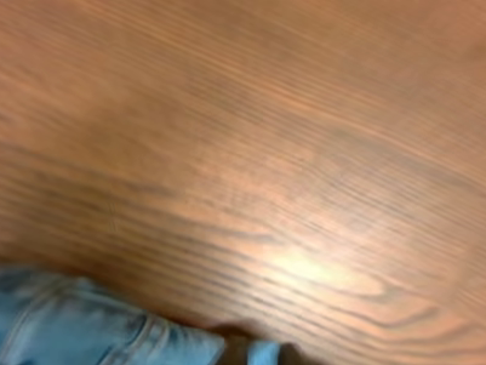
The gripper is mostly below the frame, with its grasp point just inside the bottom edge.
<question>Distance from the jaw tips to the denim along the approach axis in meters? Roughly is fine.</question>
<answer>0.08 meters</answer>
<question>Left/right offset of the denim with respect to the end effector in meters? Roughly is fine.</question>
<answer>Left by 0.12 meters</answer>
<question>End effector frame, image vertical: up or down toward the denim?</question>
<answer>Down</answer>
